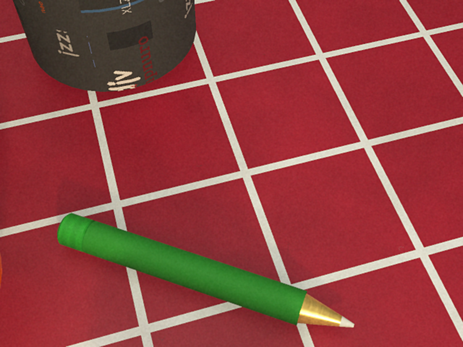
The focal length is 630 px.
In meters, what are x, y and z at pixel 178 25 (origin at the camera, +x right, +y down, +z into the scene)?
(-0.022, -0.061, 0.258)

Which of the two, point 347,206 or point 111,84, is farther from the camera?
point 111,84

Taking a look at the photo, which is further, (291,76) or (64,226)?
(291,76)

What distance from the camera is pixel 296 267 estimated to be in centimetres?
22.6

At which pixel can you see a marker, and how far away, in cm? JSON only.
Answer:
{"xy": [196, 272], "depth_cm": 21.3}

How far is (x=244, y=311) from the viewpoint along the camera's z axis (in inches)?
8.55

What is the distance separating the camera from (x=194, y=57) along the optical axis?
28.5 centimetres

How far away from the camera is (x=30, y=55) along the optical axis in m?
0.286

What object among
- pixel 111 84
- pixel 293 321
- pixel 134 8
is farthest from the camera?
pixel 111 84

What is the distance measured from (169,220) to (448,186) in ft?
0.357

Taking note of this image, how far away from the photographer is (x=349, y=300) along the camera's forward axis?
0.719 ft

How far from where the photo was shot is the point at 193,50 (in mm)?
287

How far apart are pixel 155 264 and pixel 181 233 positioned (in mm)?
22

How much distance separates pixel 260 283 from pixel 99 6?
114 millimetres

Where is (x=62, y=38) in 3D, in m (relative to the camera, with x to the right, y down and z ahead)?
(-0.065, -0.052, 0.243)

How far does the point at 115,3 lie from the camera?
0.750ft

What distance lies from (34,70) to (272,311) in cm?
15.4

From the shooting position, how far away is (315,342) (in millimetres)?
211
